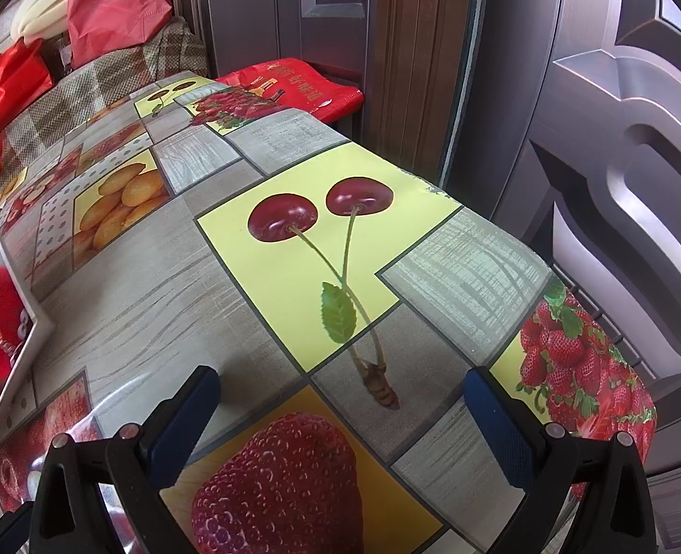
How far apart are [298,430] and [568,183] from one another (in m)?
0.38

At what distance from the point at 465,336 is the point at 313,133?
0.18 meters

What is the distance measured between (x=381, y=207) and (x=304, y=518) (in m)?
0.14

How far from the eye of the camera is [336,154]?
18.5cm

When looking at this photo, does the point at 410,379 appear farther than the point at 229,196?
No

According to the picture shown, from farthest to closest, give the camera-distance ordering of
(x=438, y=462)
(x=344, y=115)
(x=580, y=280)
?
(x=344, y=115), (x=580, y=280), (x=438, y=462)

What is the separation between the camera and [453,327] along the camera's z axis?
11.0cm

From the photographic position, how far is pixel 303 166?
179 millimetres

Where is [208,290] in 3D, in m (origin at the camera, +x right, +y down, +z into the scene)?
(-0.061, 0.006, 0.125)

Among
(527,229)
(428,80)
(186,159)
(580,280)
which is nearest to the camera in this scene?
(186,159)

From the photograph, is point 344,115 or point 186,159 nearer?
point 186,159

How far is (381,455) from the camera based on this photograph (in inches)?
3.33

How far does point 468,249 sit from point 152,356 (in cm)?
15.5

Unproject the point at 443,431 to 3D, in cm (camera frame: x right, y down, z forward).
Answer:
(3.6, 5.4, 8.8)

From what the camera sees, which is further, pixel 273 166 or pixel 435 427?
pixel 273 166

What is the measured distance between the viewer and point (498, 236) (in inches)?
5.46

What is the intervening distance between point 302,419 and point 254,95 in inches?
12.46

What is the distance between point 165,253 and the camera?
14.1 centimetres

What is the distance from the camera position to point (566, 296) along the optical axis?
11.6 centimetres

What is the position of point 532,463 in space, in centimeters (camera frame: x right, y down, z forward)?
(4.8, 4.6, 5.0)

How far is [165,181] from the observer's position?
181 millimetres

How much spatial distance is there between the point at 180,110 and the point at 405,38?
26.7 centimetres

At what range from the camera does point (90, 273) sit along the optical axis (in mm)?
135
